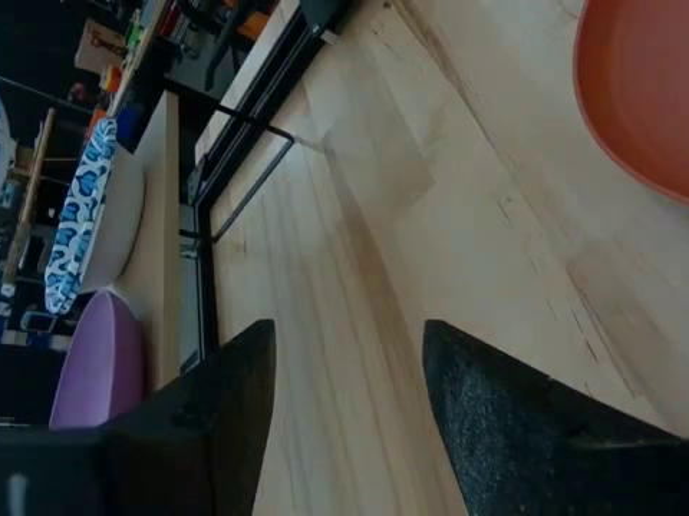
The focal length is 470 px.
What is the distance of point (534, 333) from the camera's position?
258mm

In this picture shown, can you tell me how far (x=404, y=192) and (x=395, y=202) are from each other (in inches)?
0.42

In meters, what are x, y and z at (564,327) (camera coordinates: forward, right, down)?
(0.246, 0.113, 0.036)

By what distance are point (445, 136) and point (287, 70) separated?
28.0 cm

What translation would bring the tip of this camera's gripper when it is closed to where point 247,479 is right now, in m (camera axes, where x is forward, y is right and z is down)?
(-0.034, -0.020, 0.017)

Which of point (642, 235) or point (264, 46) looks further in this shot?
point (264, 46)

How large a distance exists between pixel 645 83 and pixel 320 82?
0.355m

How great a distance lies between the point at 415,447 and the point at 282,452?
0.516 ft

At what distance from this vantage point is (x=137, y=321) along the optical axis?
0.323 meters

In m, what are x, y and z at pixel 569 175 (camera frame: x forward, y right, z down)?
(0.265, 0.124, -0.046)

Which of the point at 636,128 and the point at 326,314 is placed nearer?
the point at 636,128

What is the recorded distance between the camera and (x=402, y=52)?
1.360 feet

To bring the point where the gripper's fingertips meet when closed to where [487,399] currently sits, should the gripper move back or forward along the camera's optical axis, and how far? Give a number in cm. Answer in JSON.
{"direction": "back", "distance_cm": 3.2}

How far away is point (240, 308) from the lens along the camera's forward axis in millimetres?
541

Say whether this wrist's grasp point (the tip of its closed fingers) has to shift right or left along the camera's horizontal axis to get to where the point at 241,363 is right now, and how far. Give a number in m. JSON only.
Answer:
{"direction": "left", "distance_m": 0.021}

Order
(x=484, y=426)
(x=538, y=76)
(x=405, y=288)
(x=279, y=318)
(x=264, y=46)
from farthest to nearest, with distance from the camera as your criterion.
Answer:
1. (x=264, y=46)
2. (x=279, y=318)
3. (x=405, y=288)
4. (x=538, y=76)
5. (x=484, y=426)

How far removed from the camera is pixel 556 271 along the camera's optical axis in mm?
257

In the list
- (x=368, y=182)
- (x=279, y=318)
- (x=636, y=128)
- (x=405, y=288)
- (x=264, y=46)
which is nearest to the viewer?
(x=636, y=128)

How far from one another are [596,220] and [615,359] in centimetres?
7.1

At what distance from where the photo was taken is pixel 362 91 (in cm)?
45.2

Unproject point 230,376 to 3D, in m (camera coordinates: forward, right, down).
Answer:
(0.073, -0.018, 0.019)

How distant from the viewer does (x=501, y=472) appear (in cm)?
7.4

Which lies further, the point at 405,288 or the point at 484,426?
the point at 405,288

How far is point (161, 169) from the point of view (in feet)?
1.255

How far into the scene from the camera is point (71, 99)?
3087 mm

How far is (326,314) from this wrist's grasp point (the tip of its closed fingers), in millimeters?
299

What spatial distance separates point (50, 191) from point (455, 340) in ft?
12.204
